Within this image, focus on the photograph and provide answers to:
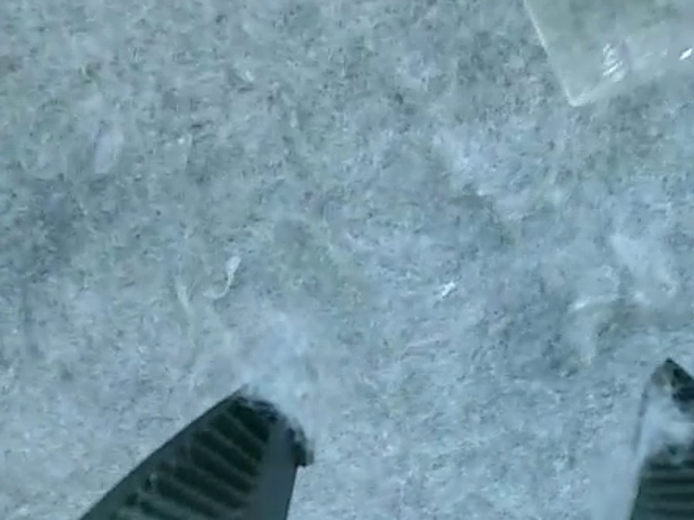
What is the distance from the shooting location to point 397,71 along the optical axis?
0.656 ft

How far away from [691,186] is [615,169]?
0.023 metres

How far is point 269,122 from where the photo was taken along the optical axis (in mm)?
204

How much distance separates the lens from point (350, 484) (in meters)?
0.233

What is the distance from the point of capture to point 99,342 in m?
0.222

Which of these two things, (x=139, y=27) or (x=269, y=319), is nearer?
(x=139, y=27)

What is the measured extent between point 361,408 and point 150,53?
125 millimetres

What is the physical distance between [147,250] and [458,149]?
0.321 ft

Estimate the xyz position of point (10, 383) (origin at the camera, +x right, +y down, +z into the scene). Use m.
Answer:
(-0.108, 0.040, 0.226)

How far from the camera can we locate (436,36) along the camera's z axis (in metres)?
0.198

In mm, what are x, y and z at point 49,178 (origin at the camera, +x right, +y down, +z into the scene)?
(-88, -24, 209)

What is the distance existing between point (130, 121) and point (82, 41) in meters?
0.025

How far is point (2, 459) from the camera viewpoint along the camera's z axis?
0.233 m

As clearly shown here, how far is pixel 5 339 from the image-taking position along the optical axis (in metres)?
0.222

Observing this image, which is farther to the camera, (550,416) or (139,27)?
(550,416)

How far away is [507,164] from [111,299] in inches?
4.98

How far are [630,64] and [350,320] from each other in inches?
4.27

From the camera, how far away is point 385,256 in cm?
21.4

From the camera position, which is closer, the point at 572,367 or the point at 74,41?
the point at 74,41

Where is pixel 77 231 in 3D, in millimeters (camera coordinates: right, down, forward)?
(-81, -8, 213)

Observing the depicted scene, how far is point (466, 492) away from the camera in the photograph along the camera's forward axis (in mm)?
233
